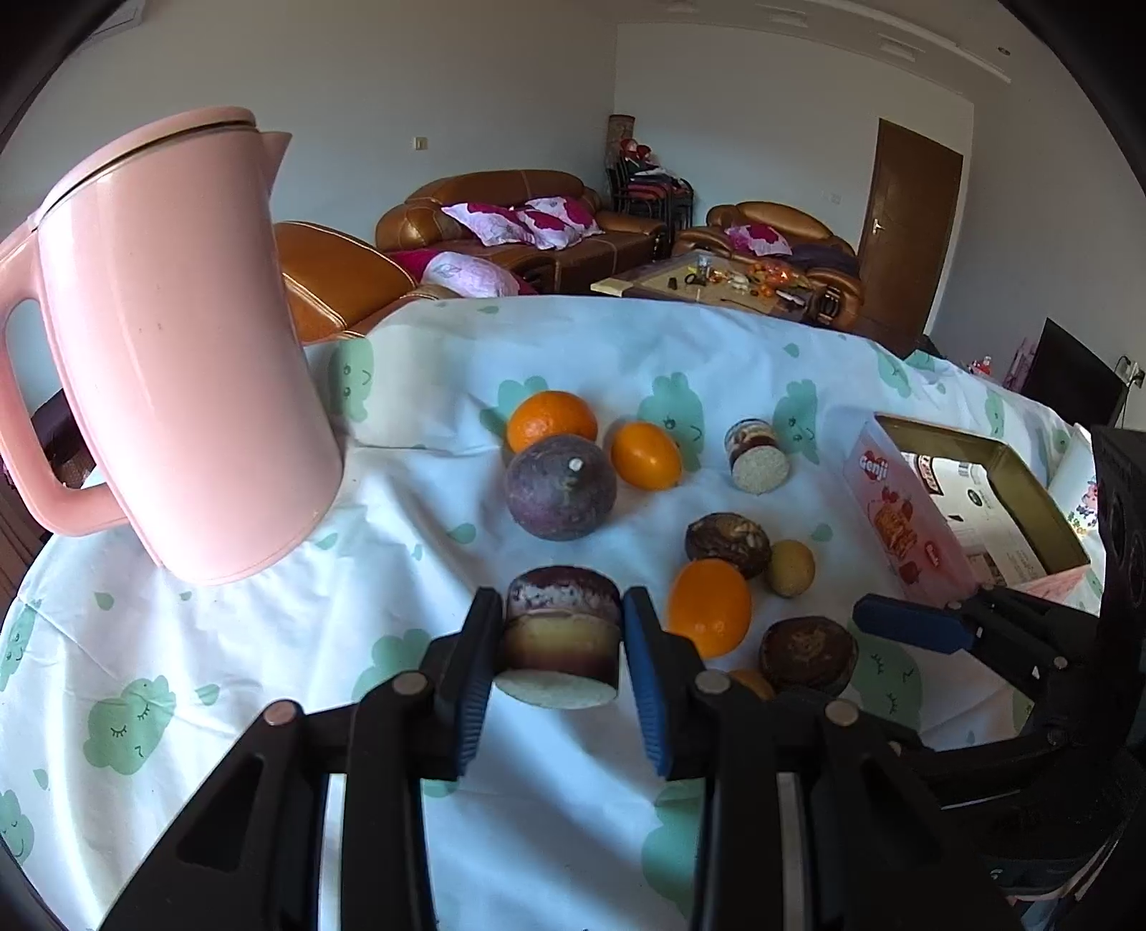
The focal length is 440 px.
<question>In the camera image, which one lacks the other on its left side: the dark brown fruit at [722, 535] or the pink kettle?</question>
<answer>the pink kettle</answer>
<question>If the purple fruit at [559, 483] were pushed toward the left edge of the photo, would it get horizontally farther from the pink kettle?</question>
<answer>no</answer>
